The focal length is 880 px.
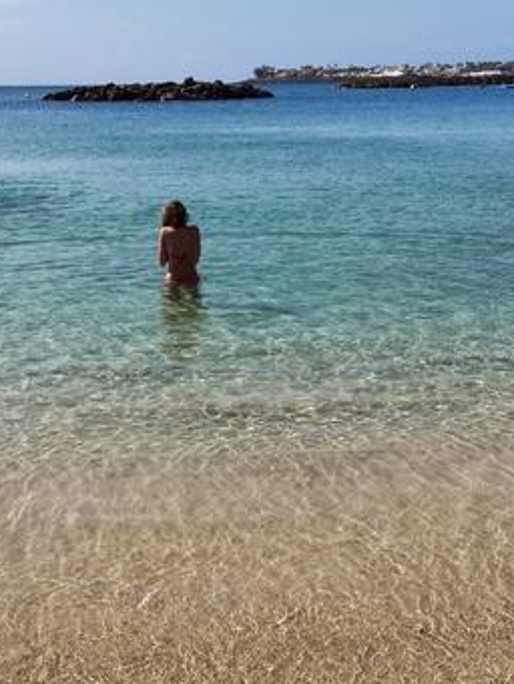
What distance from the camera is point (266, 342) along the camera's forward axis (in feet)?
38.3

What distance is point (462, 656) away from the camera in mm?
5107

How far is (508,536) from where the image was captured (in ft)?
21.6

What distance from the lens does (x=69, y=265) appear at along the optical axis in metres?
16.8

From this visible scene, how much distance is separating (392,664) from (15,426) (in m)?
4.86

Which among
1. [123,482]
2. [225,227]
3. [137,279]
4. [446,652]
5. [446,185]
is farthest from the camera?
[446,185]

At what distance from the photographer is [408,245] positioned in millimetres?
19026

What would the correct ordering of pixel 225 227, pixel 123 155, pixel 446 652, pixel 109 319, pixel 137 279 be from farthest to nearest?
1. pixel 123 155
2. pixel 225 227
3. pixel 137 279
4. pixel 109 319
5. pixel 446 652

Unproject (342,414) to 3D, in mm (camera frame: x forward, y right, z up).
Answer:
(9081, 868, -740)

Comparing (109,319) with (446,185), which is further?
(446,185)

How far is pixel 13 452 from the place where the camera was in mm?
7943

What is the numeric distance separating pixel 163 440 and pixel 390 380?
3.09 meters

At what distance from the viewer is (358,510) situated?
274 inches

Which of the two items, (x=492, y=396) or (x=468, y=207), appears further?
(x=468, y=207)

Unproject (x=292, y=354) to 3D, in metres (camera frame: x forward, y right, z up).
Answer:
(11.12, 0.44, -0.15)

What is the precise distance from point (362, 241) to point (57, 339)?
962 centimetres

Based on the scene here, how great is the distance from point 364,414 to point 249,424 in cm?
122

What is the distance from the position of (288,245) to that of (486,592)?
13.9 m

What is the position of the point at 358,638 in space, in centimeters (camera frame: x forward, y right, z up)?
(525, 60, -176)

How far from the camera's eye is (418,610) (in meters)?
5.57

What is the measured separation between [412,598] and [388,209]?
19.9m

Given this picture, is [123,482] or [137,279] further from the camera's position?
[137,279]

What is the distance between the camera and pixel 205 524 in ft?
21.8
